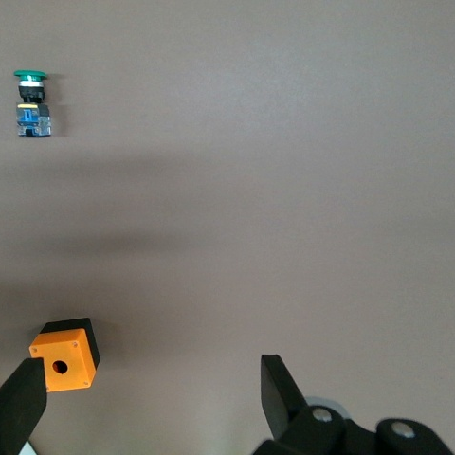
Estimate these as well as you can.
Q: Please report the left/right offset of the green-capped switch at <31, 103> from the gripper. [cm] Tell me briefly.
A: Should be 16.5 centimetres to the left.
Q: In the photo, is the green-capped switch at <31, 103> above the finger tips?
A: Yes.
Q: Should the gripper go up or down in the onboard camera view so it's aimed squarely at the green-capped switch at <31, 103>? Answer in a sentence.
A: Head up to aim at the green-capped switch at <31, 103>.
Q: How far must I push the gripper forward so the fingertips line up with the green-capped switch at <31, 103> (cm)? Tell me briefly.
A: Around 30.7 centimetres to go.
